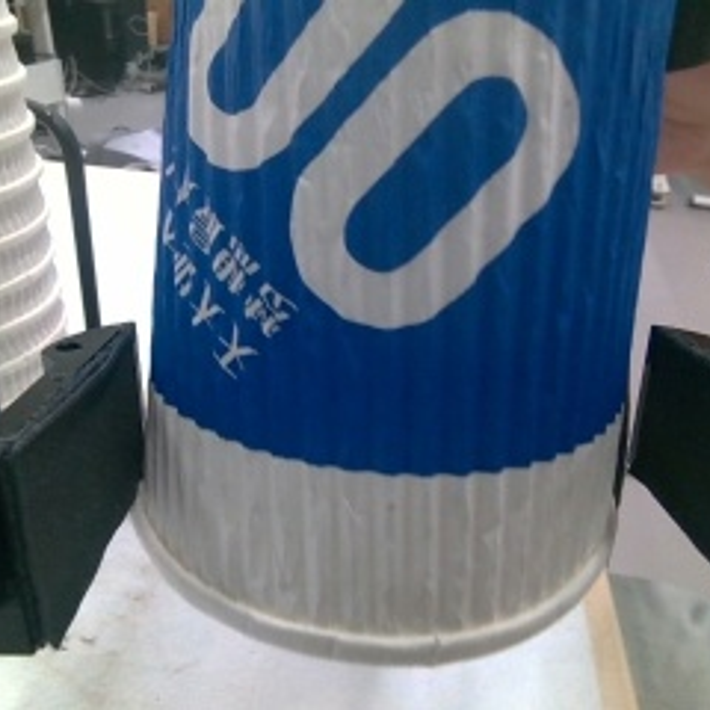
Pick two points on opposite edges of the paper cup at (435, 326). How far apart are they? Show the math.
Physical size ≈ 5.8 cm
Edge pixels: (155, 306), (628, 340)
Size in pixels = sqrt((628 - 155)^2 + (340 - 306)^2) = 474 px
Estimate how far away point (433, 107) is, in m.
0.062
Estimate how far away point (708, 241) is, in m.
2.310
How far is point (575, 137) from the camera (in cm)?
6.5
